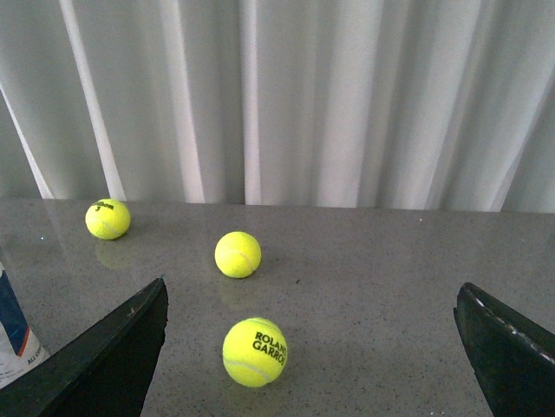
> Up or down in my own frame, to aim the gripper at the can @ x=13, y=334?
down
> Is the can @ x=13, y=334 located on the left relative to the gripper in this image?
yes
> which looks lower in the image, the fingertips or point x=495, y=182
the fingertips
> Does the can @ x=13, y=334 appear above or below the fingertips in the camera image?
below
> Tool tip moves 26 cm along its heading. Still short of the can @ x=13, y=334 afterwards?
no
